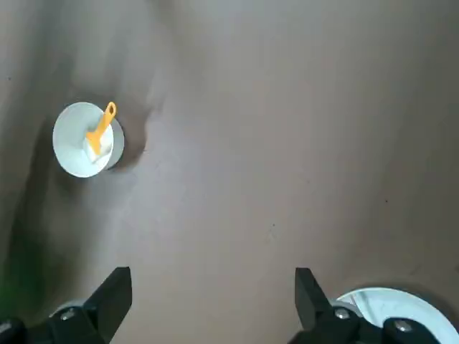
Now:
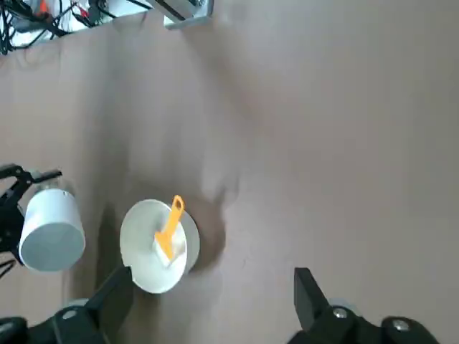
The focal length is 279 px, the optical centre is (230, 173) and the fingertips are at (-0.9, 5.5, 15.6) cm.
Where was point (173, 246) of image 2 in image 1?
[100, 145]
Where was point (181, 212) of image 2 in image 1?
[112, 117]
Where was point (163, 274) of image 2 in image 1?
[88, 166]
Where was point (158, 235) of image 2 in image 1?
[89, 134]
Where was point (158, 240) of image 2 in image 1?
[88, 139]
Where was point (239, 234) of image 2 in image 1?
[156, 143]
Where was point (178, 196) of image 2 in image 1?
[112, 103]
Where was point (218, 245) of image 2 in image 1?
[139, 150]
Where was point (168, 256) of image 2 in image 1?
[95, 154]
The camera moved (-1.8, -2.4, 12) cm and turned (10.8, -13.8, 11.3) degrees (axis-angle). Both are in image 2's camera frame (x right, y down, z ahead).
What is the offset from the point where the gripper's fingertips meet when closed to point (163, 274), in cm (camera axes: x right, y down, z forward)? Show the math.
Same point in image 1: (88, 166)
Lens distortion: small
With the camera's turn undone = (88, 166) rotated by (-10.8, 13.8, -11.3) degrees = (169, 237)
Shift in y = 237 - 274 = -37 px
Pixels from centre = 237 - 173 = 64 px
Depth = (focal length * move down - pixels from centre * move ahead) / shift = (279 * (-2.4) - 64 * 12) / (-37) = (-669.6 - 768) / (-37) = -1437.6 / (-37) = 38.9 cm
Right of the camera: about -9.4 cm
Down from the camera: about 14.3 cm
From the fingertips = (right, down, depth) - fingertips = (-9.4, 14.3, 38.9) - (-0.9, 5.5, 15.6) = (-8.5, 8.8, 23.3) cm
Between the fingers? no
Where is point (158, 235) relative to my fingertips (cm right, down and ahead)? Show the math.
Same point in image 1: (89, 134)
Lens distortion: small
With the camera's turn undone = (89, 134) rotated by (-10.8, 13.8, -11.3) degrees = (166, 207)
Shift in y = 207 - 235 = -28 px
Pixels from centre = 207 - 173 = 34 px
Depth = (focal length * move down - pixels from centre * move ahead) / shift = (279 * (-2.4) - 34 * 12) / (-28) = (-669.6 - 408) / (-28) = -1077.6 / (-28) = 38.5 cm
Right of the camera = (x - centre x) * depth / focal length = (158 - 230) * 38.5 / 279 = -9.9 cm
Down from the camera = (y - centre y) * depth / focal length = (235 - 173) * 38.5 / 279 = 8.6 cm
From the fingertips = (right, down, depth) - fingertips = (-9.9, 8.6, 38.5) - (-0.9, 5.5, 15.6) = (-9.0, 3.1, 22.9) cm
Between the fingers? no
